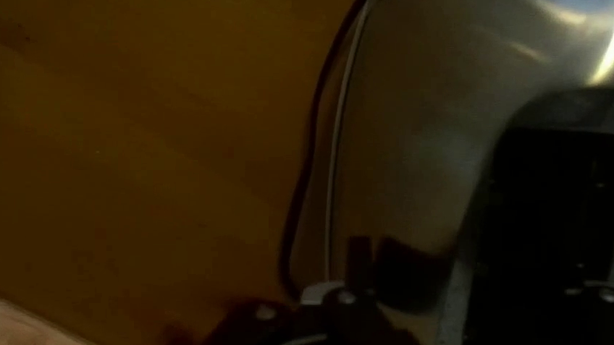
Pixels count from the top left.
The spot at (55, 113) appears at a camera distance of 322 millimetres.
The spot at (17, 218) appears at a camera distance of 342 millimetres.
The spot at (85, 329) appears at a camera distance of 361 millimetres.
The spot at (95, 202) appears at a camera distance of 336 millimetres.
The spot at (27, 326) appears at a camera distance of 348 millimetres.
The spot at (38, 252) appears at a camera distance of 347 millimetres.
